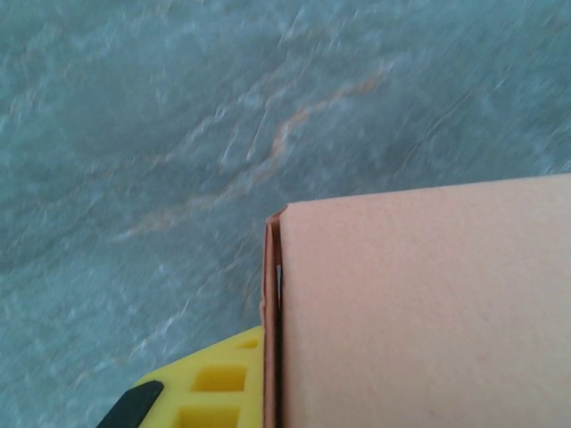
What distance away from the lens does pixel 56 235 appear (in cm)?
17.3

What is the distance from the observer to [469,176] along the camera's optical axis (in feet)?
0.658

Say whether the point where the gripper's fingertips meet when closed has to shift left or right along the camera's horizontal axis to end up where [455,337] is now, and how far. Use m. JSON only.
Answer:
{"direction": "right", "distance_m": 0.021}

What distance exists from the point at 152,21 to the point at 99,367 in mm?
184

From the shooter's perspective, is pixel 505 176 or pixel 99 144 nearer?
pixel 99 144

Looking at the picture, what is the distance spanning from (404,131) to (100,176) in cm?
16.7

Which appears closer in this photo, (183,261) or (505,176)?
(183,261)

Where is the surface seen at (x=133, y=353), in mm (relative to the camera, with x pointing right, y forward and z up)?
(-72, 169, -67)

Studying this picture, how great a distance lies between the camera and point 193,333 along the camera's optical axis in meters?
0.173

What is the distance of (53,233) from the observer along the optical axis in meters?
0.173

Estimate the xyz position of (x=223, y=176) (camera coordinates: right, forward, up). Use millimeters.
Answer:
(-30, 186, 20)

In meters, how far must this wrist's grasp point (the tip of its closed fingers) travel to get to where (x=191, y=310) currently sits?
0.094

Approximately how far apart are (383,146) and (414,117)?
0.027 metres

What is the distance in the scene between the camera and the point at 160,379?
0.213 feet

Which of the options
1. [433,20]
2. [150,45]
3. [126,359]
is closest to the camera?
[126,359]

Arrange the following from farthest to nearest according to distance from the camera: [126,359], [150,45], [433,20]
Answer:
[433,20] → [150,45] → [126,359]

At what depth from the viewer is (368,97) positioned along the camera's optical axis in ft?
0.659

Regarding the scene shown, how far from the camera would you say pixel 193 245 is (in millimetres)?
179

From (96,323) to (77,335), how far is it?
10 mm

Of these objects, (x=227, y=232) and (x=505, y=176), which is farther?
(x=505, y=176)

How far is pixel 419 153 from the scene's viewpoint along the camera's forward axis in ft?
0.654

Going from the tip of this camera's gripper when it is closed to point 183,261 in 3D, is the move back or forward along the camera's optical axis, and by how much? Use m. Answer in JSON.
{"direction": "forward", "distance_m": 0.084}

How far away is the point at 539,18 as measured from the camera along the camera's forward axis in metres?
0.221

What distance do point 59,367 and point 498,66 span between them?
293 millimetres

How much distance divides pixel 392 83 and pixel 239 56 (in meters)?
0.089

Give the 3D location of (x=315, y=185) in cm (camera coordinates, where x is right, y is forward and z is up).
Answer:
(1.8, 19.0, 1.6)

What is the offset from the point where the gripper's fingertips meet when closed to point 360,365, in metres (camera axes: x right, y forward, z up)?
(0.009, -0.050, 0.016)
